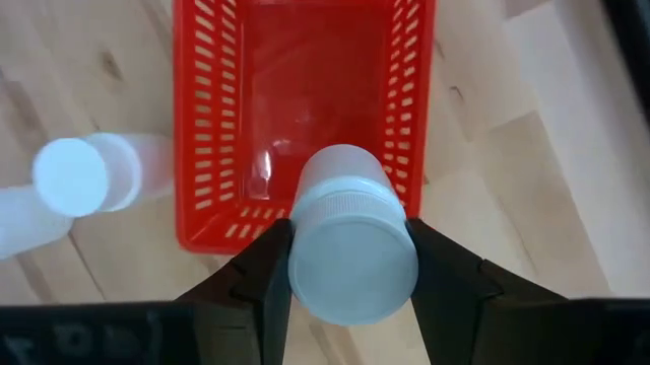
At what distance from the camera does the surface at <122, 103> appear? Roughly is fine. It's roughly 21 centimeters from the lens.
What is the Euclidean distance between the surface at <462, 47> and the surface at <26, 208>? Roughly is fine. Looks like 27 centimeters.
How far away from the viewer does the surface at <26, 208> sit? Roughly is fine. Maybe 19 centimeters.
